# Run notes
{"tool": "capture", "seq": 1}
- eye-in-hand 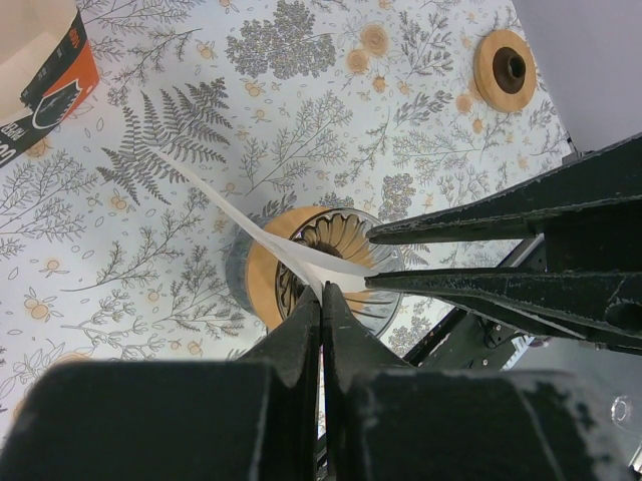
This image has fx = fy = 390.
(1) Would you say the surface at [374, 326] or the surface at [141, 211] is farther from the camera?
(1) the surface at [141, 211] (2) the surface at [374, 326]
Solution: (1)
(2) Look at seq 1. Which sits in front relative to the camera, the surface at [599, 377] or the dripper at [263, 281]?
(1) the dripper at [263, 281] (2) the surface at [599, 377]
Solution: (1)
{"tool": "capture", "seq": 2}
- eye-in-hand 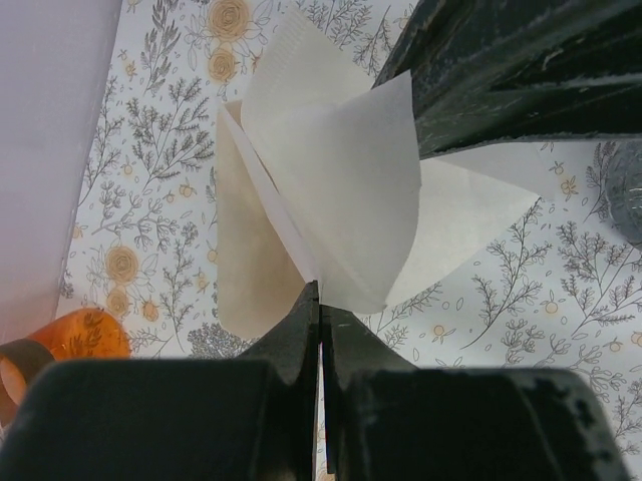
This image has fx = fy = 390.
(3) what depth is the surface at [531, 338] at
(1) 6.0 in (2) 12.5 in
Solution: (2)
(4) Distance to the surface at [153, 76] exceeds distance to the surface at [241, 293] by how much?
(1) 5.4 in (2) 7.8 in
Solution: (1)
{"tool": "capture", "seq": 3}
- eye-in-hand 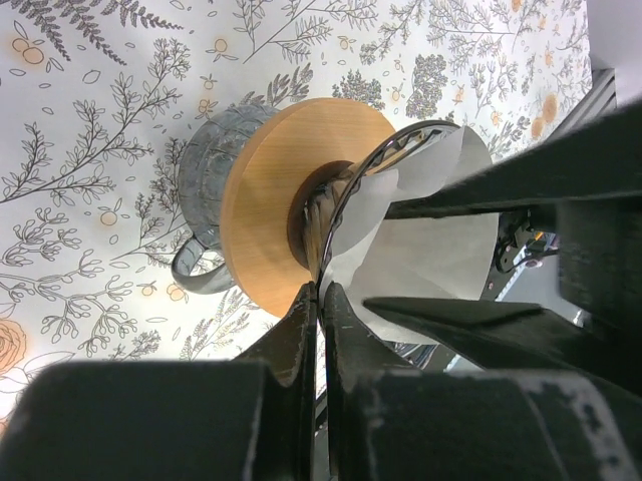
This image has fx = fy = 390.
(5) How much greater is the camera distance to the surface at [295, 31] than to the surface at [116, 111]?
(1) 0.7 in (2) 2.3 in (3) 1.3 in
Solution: (2)
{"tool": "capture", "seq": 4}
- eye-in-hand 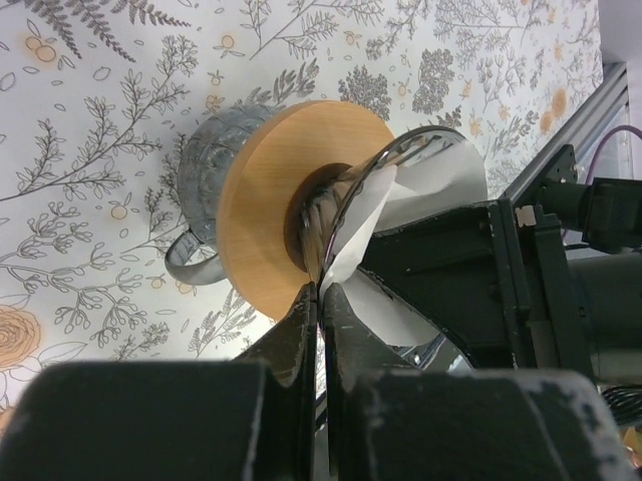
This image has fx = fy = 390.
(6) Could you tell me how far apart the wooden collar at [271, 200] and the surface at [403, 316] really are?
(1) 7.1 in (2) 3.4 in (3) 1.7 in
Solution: (2)
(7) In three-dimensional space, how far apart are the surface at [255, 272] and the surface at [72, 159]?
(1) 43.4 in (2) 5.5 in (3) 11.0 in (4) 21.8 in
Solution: (2)
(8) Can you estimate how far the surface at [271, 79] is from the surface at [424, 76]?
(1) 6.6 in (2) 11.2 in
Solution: (1)
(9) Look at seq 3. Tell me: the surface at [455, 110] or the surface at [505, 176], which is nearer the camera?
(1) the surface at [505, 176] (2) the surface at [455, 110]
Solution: (1)
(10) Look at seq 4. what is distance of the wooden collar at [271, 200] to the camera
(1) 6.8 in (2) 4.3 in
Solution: (1)
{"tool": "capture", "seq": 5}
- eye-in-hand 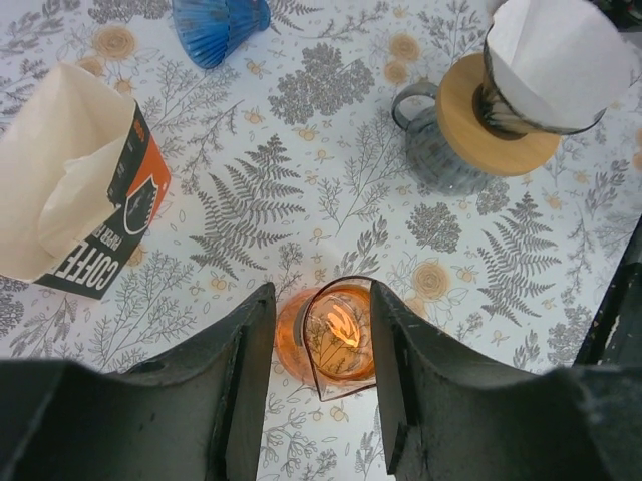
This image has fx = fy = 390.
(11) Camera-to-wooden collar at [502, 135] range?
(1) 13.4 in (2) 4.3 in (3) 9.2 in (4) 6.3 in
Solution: (1)
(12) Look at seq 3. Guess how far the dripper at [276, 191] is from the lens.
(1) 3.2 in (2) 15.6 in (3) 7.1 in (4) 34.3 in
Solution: (3)
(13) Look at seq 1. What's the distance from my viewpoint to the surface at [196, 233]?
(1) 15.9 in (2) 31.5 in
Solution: (1)
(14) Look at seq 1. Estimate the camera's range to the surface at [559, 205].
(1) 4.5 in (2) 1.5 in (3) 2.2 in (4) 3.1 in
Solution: (1)
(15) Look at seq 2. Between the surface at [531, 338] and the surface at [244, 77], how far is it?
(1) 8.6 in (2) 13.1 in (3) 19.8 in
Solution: (2)
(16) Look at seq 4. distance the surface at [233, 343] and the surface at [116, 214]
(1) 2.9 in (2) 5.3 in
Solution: (2)
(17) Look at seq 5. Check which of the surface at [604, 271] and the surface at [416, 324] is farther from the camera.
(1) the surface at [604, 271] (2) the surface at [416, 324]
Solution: (1)
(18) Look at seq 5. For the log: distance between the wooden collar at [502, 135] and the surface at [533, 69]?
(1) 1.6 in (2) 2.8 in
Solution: (2)
